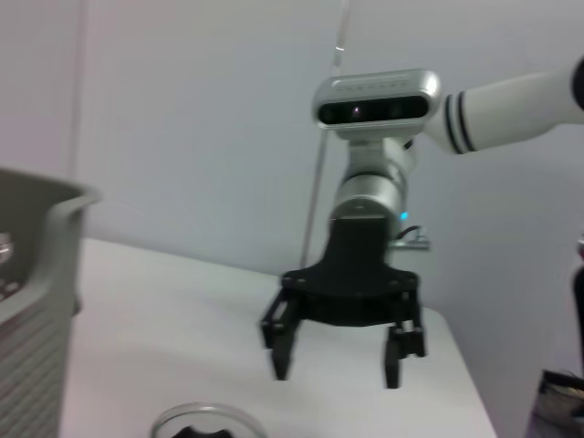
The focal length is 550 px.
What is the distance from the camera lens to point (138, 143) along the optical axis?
89.8 cm

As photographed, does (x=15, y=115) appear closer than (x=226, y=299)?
No

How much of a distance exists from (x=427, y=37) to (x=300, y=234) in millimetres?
351

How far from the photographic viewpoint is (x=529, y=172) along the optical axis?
80.3 centimetres

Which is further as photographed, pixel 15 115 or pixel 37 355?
pixel 15 115

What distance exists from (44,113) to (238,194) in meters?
0.321

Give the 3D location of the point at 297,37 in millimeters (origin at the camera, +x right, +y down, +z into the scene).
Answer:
(17, -281, 848)

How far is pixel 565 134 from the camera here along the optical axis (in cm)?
78.7

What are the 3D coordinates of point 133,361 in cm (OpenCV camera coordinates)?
(-14.7, 13.4, 54.0)

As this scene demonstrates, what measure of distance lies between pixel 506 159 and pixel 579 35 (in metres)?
0.190

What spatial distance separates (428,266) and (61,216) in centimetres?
66.8

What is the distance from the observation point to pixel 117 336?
1.925 ft

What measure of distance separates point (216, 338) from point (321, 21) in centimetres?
50.1

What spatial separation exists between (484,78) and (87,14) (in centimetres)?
60.5

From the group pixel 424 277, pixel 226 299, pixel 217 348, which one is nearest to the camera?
pixel 217 348

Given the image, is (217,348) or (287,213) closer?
(217,348)

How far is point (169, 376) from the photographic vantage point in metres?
0.525

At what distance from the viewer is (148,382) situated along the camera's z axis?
0.507 meters

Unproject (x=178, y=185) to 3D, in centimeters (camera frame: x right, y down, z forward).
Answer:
(-17.6, -6.1, 90.5)

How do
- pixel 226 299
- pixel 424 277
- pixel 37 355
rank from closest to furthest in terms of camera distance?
pixel 37 355 → pixel 226 299 → pixel 424 277

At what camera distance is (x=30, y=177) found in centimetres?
34.1

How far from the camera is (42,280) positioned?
26.2 centimetres

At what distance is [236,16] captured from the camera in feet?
2.797
